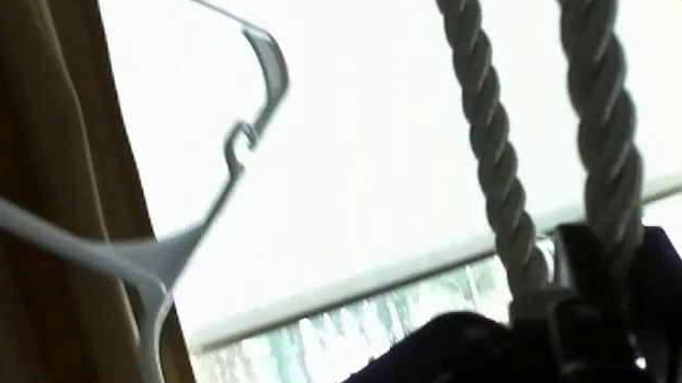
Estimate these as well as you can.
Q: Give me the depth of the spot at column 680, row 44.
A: 1.36 m
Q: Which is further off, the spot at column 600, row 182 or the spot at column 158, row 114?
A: The spot at column 158, row 114
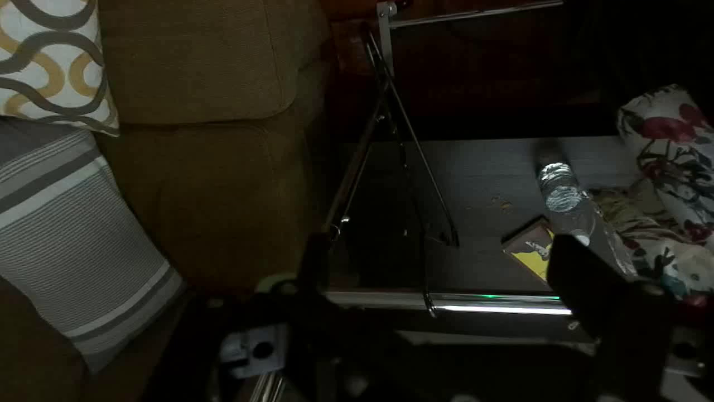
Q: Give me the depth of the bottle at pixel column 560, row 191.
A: 0.73 m
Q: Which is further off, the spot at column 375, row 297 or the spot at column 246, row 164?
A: The spot at column 246, row 164
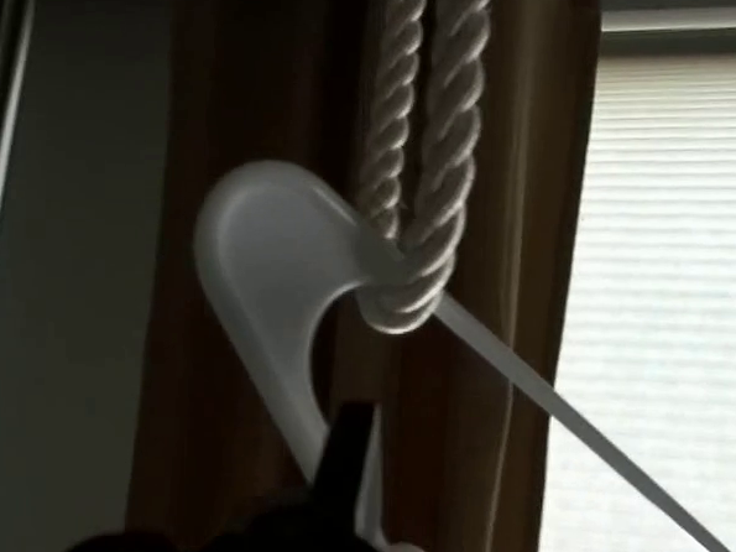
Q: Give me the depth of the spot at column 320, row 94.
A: 1.26 m
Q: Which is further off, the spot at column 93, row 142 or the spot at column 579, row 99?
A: The spot at column 93, row 142
